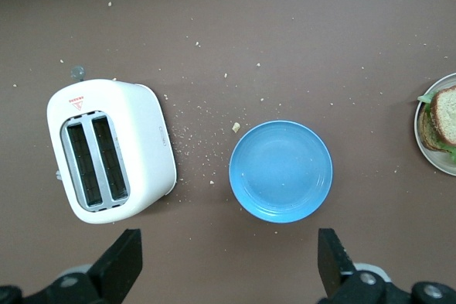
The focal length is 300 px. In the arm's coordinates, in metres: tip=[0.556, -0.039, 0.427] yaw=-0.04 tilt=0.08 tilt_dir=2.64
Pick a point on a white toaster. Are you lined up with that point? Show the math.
White toaster: at (110, 141)
Spot straight below the gripper: (261, 142)
Offset right in the image ≈ -0.228 m
Offset up in the image ≈ 0.021 m
Image right, in the arm's axes = (cos(yaw), sin(yaw)) = (cos(-0.04), sin(-0.04)) = (0.999, -0.040)
Image up, in the arm's axes = (-sin(yaw), cos(yaw)) = (0.040, 0.999)
Move = offset right × image right + offset up × image up = -0.228 × (0.999, -0.040) + 0.021 × (0.040, 0.999) = (-0.227, 0.030) m
Target = tip + move = (0.556, -0.039) + (-0.227, 0.030) = (0.329, -0.009) m
Length of the move = √((-0.227)² + 0.030²) = 0.229 m
Lined up (within 0.02 m)? 0.229 ≥ 0.02, so no
